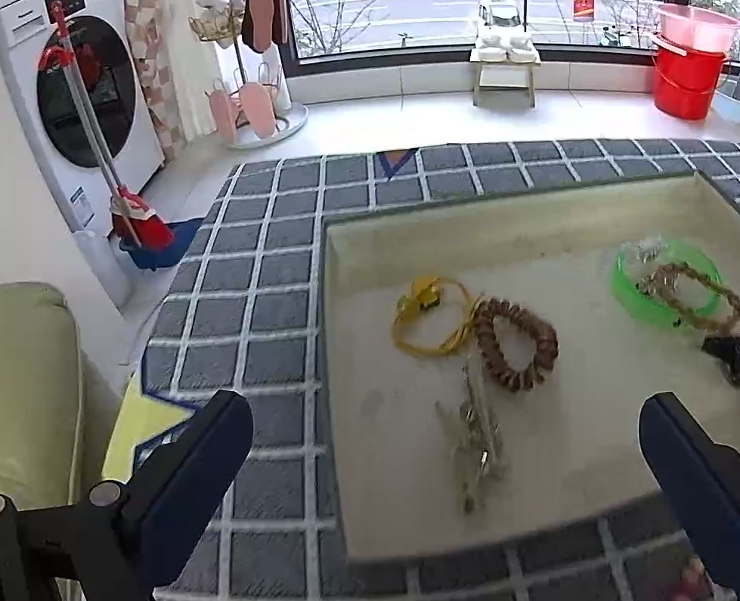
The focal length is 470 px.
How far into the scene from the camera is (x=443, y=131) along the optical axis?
1.585 meters

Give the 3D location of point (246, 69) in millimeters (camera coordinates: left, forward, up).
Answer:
(519, 1638, 886)

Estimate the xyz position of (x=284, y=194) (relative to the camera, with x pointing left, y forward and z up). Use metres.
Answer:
(0.075, 0.389, 0.089)

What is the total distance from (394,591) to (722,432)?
0.178 meters

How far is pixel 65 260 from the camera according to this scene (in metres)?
0.871

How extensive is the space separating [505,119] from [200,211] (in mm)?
1141

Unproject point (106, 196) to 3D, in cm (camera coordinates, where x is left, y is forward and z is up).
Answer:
(88.3, 133.8, 31.6)

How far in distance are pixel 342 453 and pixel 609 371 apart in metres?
0.144

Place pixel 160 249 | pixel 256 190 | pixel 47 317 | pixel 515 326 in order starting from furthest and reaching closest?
pixel 160 249, pixel 47 317, pixel 256 190, pixel 515 326

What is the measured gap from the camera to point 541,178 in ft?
1.177

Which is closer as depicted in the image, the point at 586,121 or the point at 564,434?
the point at 564,434

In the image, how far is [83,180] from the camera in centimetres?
121.8

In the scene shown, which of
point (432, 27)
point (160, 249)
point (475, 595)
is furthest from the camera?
point (432, 27)

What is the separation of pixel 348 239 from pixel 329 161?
0.466ft

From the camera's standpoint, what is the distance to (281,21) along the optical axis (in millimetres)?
1464

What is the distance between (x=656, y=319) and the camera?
9.14 inches

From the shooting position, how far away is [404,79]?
182.1cm

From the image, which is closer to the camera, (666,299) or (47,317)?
(666,299)

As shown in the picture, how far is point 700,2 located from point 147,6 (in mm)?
2294

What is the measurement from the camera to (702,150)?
361 mm

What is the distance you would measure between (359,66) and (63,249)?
1440mm

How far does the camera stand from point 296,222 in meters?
0.357

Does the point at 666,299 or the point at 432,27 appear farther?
the point at 432,27
